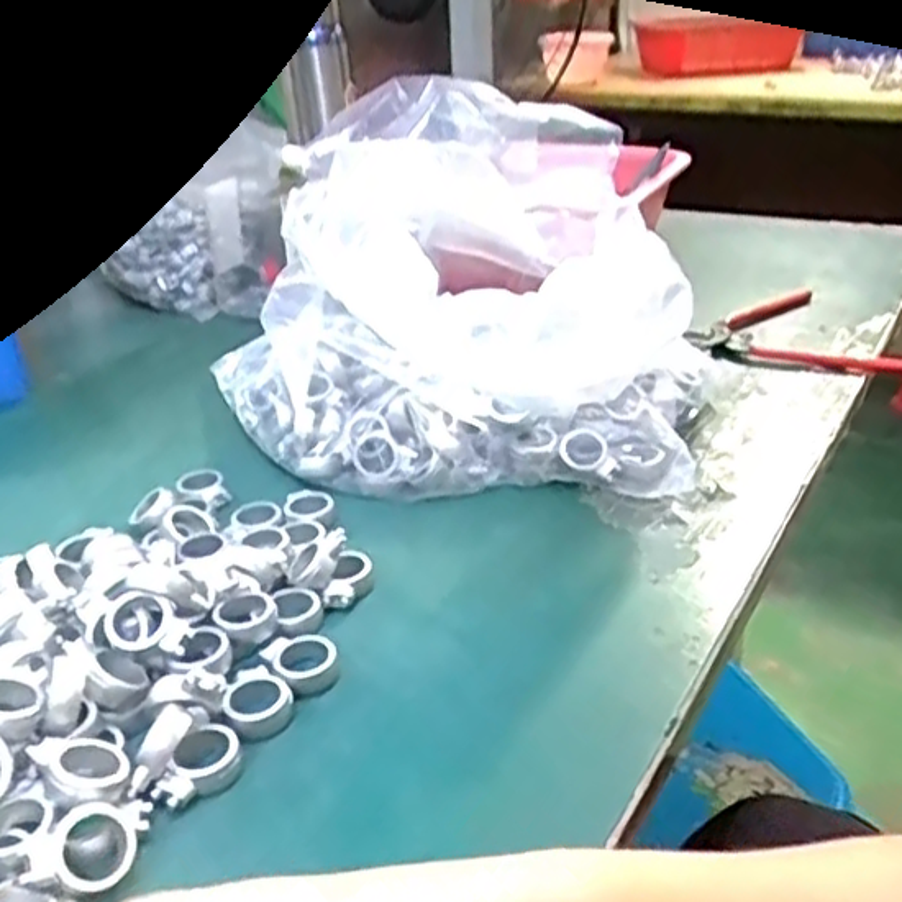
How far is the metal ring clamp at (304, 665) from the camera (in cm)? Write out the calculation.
Opposite edges: (260, 656), (338, 656)
Actual size ≈ 3.2 cm
Size in the image = 338 - 260 = 78 px
Focal length ≈ 940 px
Distance from the camera = focal length * actual size / size in the image = 940 * 3.2 / 78 = 38.6 cm
